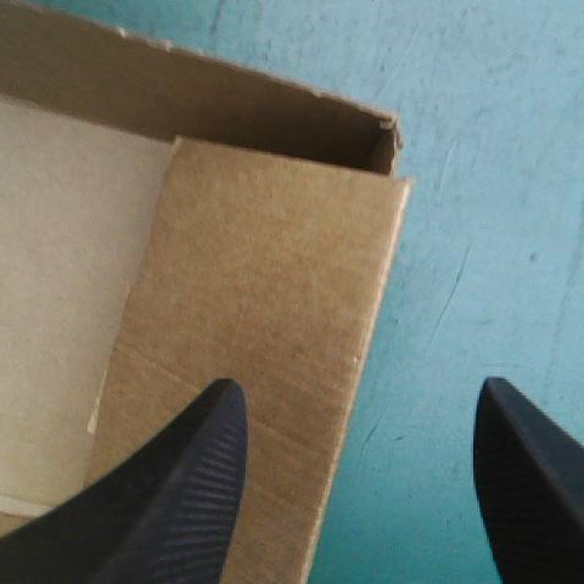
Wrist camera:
The gripper-frame move from the fingertips to the box @ (114, 146) is 4.2in left, 1.1in up and 6.5in forward.
